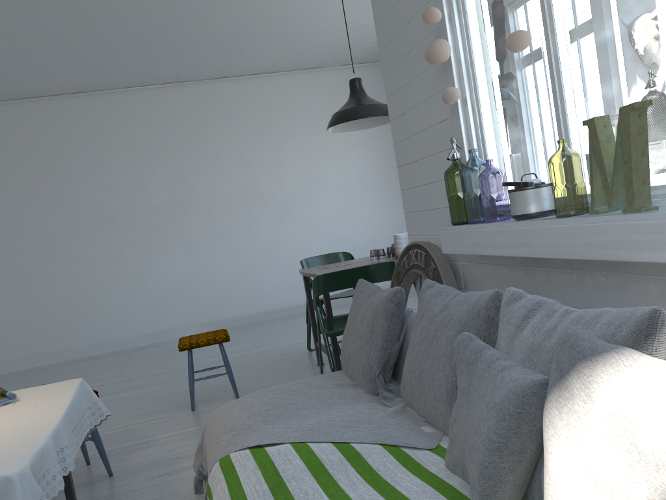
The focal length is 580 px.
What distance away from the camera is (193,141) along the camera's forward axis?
8.48 metres

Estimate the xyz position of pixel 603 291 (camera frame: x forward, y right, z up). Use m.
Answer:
(2.03, 0.95, -0.11)

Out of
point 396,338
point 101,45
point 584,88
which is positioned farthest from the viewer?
point 101,45

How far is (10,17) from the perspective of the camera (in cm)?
532

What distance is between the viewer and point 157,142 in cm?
835

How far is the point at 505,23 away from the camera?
2.42 meters

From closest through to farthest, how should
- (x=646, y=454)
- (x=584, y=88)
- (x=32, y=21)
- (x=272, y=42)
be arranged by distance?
1. (x=646, y=454)
2. (x=584, y=88)
3. (x=32, y=21)
4. (x=272, y=42)

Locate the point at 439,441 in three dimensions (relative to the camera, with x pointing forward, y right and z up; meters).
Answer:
(2.01, 0.37, -0.63)

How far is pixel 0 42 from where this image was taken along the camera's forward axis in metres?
5.87

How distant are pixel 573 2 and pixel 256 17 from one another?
4982 millimetres

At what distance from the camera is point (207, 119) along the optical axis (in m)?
8.52

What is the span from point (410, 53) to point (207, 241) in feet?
19.3

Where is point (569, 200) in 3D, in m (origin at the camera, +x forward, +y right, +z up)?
(8.44, 3.46, 0.88)

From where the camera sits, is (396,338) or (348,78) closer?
(396,338)

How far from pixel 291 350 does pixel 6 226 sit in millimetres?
4557

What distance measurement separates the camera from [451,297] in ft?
7.41

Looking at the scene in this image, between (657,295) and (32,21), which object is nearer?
(657,295)

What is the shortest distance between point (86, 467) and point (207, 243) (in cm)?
501

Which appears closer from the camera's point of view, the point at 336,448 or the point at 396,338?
the point at 336,448

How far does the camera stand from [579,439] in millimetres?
1171

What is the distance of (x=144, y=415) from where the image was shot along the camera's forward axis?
4.82 metres

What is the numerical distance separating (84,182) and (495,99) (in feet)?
22.9

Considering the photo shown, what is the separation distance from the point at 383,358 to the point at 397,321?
7.1 inches
